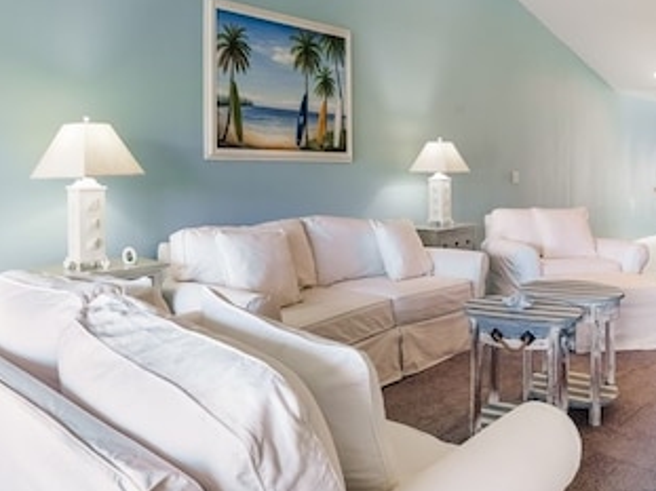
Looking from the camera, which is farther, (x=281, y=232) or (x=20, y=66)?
(x=281, y=232)

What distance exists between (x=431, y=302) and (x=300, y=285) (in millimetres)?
735

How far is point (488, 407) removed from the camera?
269cm

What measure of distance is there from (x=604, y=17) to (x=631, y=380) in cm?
428

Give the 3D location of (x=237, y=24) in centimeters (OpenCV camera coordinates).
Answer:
(-55, -135, 351)

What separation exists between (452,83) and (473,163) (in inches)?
31.0

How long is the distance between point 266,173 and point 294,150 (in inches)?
10.6

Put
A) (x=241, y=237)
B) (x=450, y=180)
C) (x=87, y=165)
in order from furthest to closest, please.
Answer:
(x=450, y=180)
(x=241, y=237)
(x=87, y=165)

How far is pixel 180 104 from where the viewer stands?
131 inches

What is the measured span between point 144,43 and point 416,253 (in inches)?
78.5

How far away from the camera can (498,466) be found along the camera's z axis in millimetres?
1163

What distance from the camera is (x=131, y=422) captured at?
3.21 feet

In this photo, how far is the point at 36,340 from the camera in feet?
4.54

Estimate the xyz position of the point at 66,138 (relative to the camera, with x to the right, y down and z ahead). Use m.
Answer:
(-1.13, -0.47, 2.57)

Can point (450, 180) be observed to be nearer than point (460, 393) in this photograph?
No

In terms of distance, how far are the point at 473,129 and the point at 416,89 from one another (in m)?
0.90

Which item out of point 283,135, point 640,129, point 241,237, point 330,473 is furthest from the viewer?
point 640,129

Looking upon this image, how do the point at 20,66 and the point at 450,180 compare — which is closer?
the point at 20,66

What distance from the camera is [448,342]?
354cm

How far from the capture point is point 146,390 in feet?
3.21

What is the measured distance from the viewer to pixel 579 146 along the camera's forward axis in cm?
709

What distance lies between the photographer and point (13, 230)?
2.77 m

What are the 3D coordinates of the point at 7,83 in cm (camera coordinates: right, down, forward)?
(-145, -74, 267)
